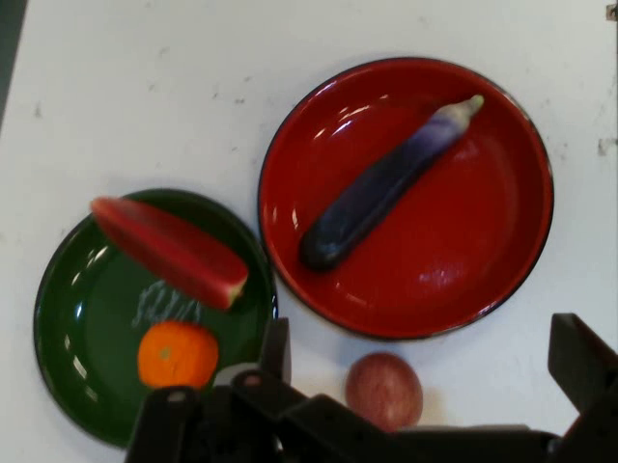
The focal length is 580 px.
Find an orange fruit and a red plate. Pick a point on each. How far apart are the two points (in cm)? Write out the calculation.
Orange fruit: pixel (176, 354), depth ≈ 46.9 cm
Red plate: pixel (463, 270), depth ≈ 50.0 cm
Gap in the image plane ≈ 24.7 cm
Depth gap = 50.0 - 46.9 = 3.1 cm
Straight-line distance = √(gap in the image plane² + depth gap²) = √(24.7² + 3.1²) = 24.9 cm
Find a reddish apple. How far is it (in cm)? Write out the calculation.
Location: (385, 390)
Edge pixels: (350, 368), (421, 412)
Apparent size = √((421 - 350)² + (412 - 368)²) = 84 px
Actual size ≈ 6.3 cm
Depth = focal length · actual size / apparent size = 580 · 6.3 / 84 = 43.5 cm
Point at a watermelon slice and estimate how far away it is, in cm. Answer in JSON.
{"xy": [170, 250], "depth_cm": 46.6}
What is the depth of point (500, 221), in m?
0.50
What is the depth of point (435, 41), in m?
0.56
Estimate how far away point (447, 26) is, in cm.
55.8
